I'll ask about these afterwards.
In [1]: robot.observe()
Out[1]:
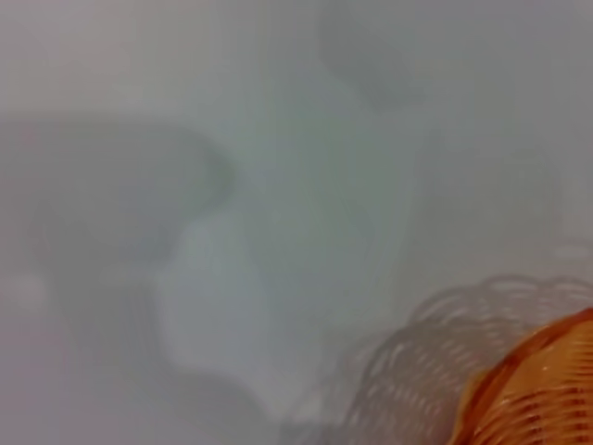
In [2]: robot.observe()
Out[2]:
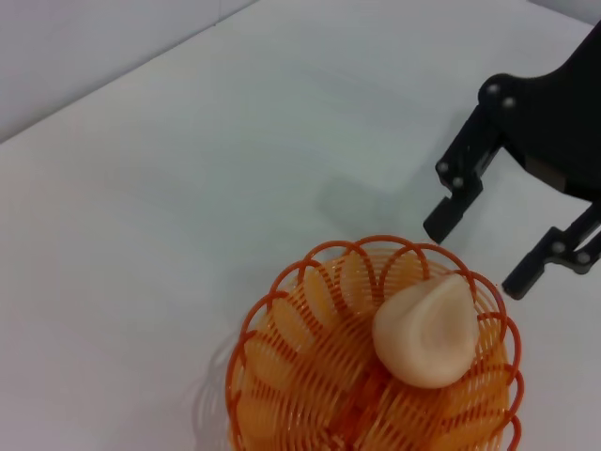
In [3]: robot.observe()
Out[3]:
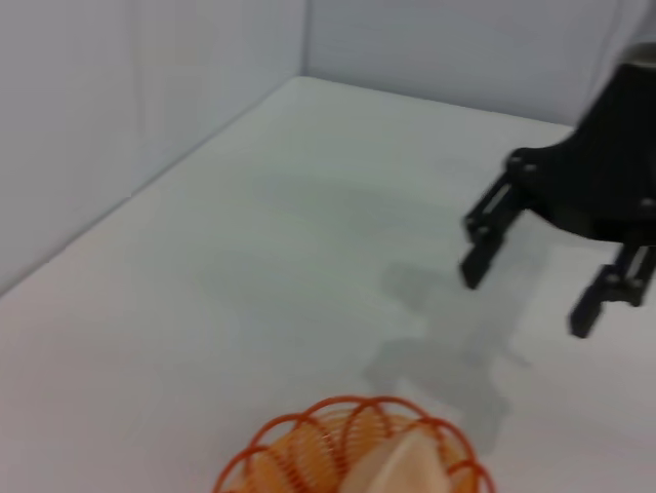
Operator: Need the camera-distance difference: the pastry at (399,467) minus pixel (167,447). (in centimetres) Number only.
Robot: -8.1
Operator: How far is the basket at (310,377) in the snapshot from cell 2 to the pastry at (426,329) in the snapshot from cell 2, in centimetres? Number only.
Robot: 6.6
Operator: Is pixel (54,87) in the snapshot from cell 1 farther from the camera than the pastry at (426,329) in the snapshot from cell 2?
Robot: No.
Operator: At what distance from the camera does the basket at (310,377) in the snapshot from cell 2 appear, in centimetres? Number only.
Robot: 30.0
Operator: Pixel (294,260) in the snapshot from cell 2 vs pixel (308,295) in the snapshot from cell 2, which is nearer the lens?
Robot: pixel (308,295) in the snapshot from cell 2
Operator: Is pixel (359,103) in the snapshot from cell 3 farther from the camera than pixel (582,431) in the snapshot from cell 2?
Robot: Yes.
